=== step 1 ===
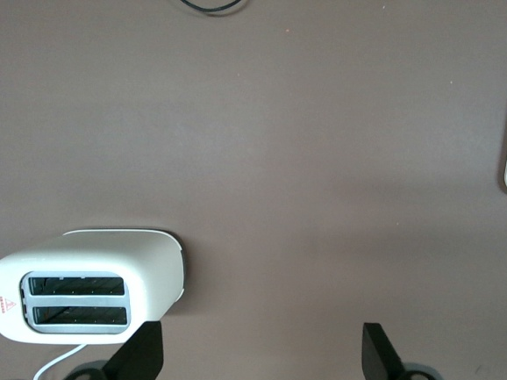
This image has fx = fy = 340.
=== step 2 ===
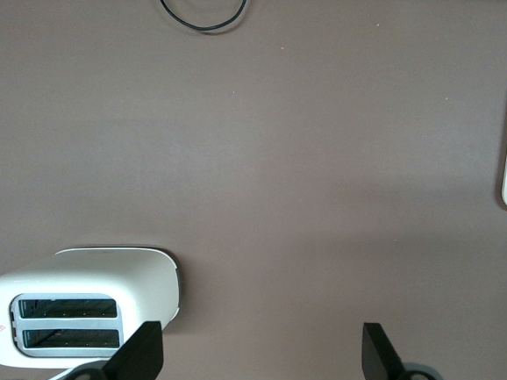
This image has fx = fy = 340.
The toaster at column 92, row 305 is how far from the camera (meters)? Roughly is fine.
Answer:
approx. 0.48 m
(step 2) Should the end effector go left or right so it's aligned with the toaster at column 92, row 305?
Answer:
left
